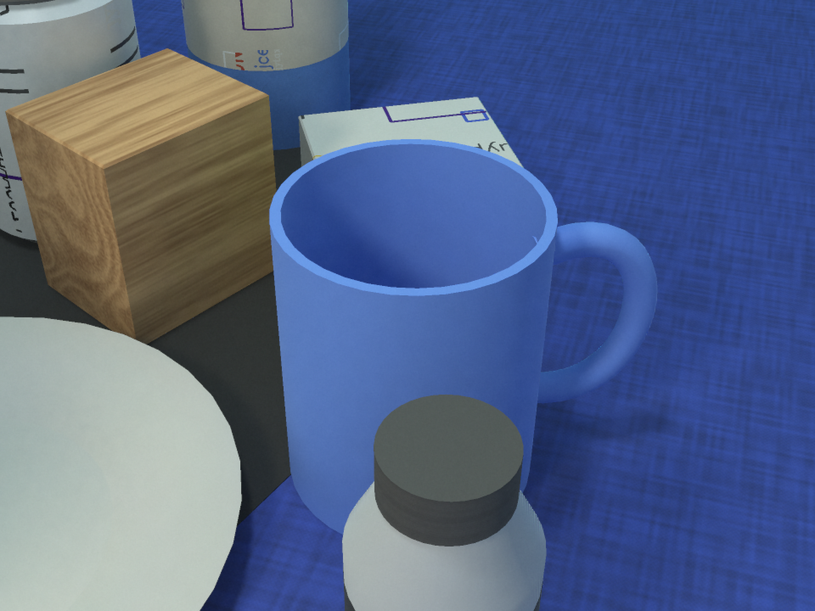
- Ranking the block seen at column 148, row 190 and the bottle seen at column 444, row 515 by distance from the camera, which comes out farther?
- the block
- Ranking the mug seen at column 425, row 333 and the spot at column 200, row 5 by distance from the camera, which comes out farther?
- the spot at column 200, row 5
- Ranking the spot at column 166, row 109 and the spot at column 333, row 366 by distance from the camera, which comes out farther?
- the spot at column 166, row 109
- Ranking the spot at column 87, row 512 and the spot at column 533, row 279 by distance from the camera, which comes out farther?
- the spot at column 87, row 512
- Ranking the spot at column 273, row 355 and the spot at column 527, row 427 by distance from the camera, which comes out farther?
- the spot at column 273, row 355
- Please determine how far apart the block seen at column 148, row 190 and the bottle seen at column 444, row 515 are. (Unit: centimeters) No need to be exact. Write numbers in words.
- nineteen centimetres
